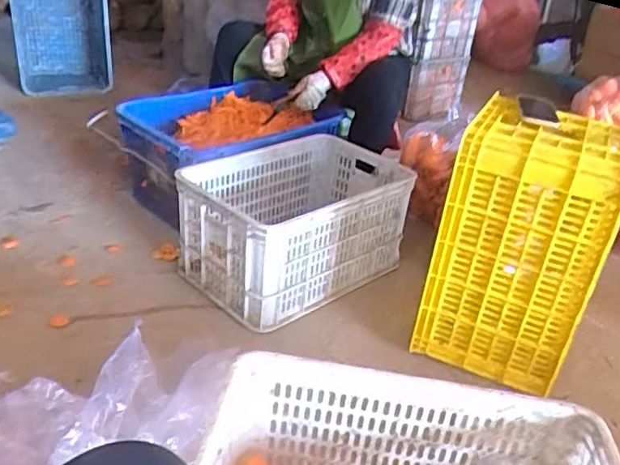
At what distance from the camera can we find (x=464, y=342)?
4.184ft

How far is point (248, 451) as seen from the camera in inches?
37.08

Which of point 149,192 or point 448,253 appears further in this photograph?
point 149,192

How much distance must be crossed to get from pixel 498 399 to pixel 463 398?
1.95 inches

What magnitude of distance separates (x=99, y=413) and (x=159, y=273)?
776 mm

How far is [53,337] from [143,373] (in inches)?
20.44

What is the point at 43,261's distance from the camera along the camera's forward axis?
4.902 ft

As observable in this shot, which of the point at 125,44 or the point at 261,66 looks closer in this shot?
the point at 261,66

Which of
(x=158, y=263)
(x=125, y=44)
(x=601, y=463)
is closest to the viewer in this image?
(x=601, y=463)

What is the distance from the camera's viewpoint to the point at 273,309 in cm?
135.3

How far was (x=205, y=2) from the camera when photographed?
6.939 ft

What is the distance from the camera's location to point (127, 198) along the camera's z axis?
185.4 centimetres

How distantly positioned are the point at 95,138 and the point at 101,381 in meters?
1.13

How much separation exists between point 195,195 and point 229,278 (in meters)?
0.21

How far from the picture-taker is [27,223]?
165.1 centimetres

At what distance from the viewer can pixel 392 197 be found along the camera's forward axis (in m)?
1.49

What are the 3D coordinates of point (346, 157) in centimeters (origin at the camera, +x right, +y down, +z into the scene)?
(10.2, -21.1, 170.4)

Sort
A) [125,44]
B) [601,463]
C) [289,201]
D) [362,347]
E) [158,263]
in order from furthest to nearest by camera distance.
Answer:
[125,44] > [289,201] > [158,263] > [362,347] > [601,463]

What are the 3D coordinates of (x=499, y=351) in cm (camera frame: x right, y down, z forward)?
(39.1, 24.5, 125.0)

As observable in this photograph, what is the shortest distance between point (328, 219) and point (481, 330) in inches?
15.92

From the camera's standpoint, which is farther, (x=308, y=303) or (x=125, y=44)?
(x=125, y=44)

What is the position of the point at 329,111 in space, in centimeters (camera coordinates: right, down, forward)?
(5.9, -36.8, 184.2)

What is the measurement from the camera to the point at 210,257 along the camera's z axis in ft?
4.72
